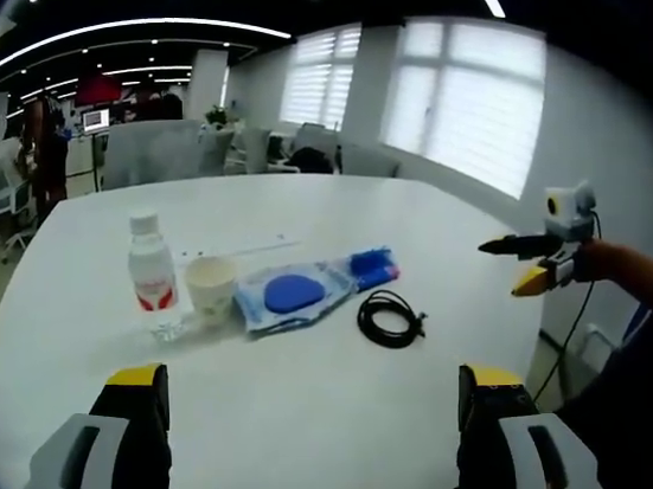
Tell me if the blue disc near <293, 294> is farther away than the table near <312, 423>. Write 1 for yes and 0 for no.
1
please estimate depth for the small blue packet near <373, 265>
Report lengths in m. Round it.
Approximately 0.51 m
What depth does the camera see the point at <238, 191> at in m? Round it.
Approximately 0.84 m
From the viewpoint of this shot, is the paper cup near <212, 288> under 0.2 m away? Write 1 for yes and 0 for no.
0
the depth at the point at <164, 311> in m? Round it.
Approximately 0.25 m
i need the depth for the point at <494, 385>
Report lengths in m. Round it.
Approximately 0.07 m
